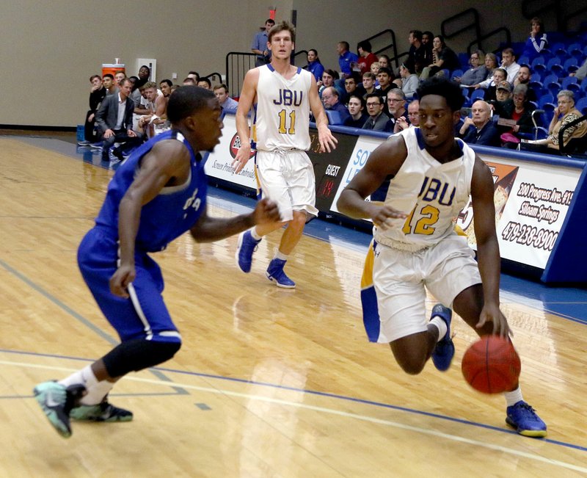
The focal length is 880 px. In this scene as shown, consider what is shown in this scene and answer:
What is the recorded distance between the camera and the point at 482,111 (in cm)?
1073

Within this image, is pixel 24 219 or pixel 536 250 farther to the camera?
pixel 24 219

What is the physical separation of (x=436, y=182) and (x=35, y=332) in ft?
9.29

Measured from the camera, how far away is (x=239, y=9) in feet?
81.7

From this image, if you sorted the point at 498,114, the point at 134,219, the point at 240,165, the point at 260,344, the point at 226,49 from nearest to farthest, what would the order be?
the point at 134,219, the point at 260,344, the point at 240,165, the point at 498,114, the point at 226,49

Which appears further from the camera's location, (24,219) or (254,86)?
(24,219)

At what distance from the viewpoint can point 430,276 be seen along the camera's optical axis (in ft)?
15.5

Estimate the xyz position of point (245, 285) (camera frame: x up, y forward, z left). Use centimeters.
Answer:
(-41, 780, 43)

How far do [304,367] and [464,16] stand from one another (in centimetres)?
1800

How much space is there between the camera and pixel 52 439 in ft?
12.9

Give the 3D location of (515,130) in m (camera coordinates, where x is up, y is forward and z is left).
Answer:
(1.42, 11.48, -2.91)

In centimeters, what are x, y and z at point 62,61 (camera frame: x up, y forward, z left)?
(478, 2356, 621)

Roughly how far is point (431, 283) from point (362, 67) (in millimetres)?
14736

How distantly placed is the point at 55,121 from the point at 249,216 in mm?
20971

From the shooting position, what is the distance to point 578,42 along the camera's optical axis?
55.8 ft

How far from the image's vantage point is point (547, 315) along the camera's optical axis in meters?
7.46

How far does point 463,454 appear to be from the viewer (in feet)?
13.7

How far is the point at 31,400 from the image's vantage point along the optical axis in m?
4.44

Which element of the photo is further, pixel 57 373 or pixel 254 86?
pixel 254 86

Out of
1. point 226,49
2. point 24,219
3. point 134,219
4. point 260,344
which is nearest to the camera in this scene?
point 134,219

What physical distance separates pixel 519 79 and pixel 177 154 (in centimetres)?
1077

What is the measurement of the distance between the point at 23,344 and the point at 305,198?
310 centimetres

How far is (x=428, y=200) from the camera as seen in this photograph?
466 cm
